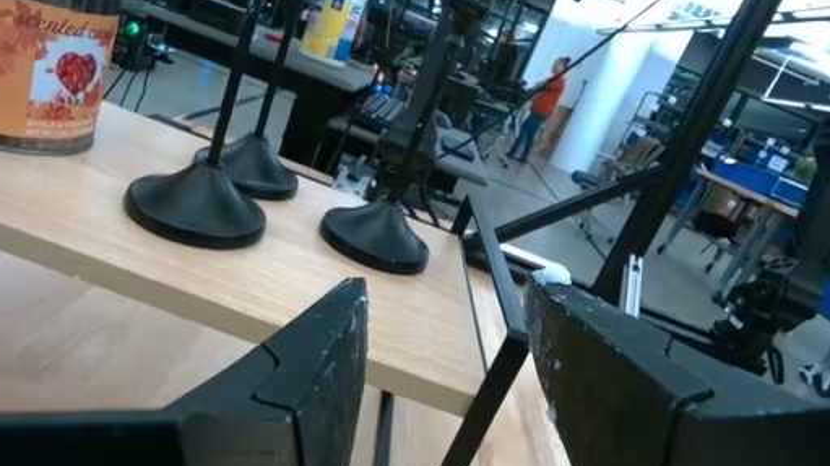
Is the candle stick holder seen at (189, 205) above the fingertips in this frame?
Yes.
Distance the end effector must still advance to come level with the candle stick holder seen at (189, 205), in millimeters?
138 mm.
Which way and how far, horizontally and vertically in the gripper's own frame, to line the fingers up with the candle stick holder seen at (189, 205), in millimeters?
Left 108 mm and down 32 mm.
